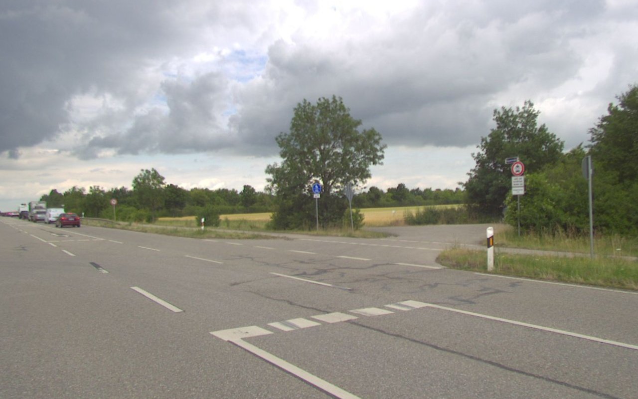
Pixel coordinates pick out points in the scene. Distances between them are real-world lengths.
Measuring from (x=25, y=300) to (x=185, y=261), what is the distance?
6.80 meters

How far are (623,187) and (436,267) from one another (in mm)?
16372

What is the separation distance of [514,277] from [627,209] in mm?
13382

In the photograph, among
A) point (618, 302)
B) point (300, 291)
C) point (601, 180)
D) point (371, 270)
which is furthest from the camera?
point (601, 180)

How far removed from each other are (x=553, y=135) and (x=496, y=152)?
4422 mm

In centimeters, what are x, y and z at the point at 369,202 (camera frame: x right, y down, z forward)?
(334, 17, 3262)

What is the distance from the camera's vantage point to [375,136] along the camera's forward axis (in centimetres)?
3432

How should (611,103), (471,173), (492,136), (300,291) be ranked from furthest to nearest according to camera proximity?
(471,173) → (492,136) → (611,103) → (300,291)

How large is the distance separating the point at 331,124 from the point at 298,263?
62.7 feet

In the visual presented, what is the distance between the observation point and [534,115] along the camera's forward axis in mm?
38982

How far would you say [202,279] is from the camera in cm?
1076

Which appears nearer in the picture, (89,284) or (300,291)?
(300,291)

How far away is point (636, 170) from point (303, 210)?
63.7ft

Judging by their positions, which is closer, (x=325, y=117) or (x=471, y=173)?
(x=325, y=117)

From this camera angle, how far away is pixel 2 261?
54.6 feet

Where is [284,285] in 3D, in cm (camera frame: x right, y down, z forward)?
(-68, 166, 990)

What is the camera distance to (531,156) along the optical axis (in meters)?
37.3

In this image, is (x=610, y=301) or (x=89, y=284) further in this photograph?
(x=89, y=284)

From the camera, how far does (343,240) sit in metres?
24.6

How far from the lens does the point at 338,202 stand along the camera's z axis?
1231 inches

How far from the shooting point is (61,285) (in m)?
10.5

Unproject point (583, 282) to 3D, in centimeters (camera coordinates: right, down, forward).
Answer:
(503, 154, 925)

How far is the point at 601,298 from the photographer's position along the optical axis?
773 cm
